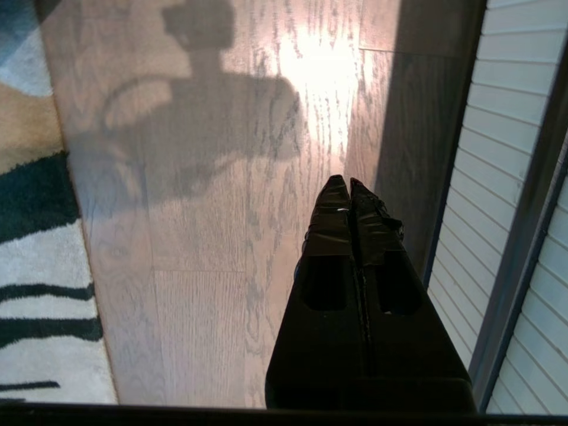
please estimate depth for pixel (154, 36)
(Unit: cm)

45.3 cm.

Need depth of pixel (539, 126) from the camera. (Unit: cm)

25.6 cm.

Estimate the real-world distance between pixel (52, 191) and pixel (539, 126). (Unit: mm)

536 mm.

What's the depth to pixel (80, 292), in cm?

56.0 cm.

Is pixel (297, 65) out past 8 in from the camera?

Yes.

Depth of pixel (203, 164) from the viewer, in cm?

50.9 cm.

